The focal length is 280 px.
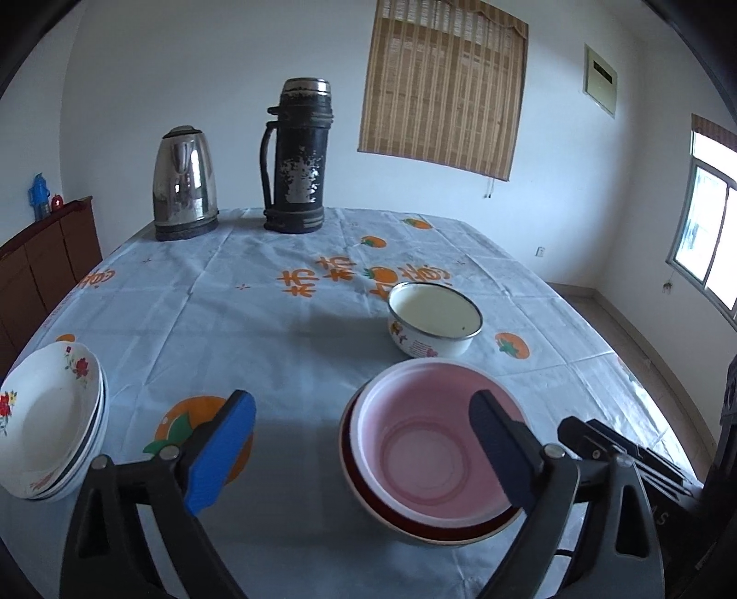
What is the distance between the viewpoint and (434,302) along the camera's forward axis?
0.33 meters

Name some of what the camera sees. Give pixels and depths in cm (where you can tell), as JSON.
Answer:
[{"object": "dark red bowl", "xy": [383, 507], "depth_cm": 11.3}, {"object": "tall black thermos", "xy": [297, 157], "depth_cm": 47.5}, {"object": "pale blue cloth", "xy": [277, 350], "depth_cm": 28.0}, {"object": "white enamel bowl", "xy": [435, 320], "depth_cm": 33.4}, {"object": "brown cabinet", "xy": [42, 272]}, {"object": "pink bowl", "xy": [424, 456], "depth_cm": 18.6}]

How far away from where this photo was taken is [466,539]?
3.82 inches

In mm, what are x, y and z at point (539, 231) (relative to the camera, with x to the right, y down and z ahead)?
(1608, -756, 2081)

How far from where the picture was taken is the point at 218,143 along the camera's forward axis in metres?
1.40

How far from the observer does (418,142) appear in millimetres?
1629

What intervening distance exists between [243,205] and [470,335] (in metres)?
1.85

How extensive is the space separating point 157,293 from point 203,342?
15.3 cm

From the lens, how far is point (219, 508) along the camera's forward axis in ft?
0.47

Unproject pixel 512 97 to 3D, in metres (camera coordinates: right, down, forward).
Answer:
(1.150, -1.638, 1.405)

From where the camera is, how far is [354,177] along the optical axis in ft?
5.63

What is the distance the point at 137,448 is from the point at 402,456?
0.21 m

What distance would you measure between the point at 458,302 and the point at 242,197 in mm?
1788

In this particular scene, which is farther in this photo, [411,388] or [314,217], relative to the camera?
[314,217]

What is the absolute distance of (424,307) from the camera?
13.15 inches

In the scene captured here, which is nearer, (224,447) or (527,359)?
(224,447)

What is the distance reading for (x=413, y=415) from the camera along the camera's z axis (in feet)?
0.66

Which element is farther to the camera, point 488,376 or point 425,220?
point 425,220
